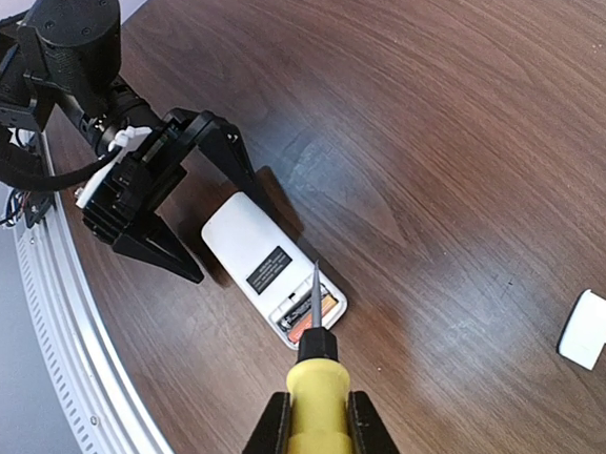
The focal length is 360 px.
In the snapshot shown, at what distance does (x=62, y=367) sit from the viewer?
1.095 ft

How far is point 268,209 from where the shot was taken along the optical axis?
0.916 feet

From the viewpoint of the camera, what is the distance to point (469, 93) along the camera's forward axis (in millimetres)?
268

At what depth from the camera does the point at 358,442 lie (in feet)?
0.218

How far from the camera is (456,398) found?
0.687 ft

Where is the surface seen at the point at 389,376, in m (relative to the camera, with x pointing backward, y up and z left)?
(-0.229, -0.105, -0.060)

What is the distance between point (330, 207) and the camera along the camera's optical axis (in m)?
0.281

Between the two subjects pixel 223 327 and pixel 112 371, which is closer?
pixel 223 327

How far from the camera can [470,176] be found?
0.249 metres

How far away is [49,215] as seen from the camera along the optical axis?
0.422 metres

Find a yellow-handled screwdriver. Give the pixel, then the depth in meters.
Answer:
(318, 389), 0.088 meters

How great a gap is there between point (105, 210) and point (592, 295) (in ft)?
1.017

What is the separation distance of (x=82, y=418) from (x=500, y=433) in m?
0.401

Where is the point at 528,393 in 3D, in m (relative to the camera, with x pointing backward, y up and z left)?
(-0.192, -0.116, -0.153)

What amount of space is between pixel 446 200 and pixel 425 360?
0.387 feet

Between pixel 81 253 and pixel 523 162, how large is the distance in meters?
0.463

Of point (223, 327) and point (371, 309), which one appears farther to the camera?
point (223, 327)

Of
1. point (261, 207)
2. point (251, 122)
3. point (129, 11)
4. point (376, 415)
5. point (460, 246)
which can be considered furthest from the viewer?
point (129, 11)
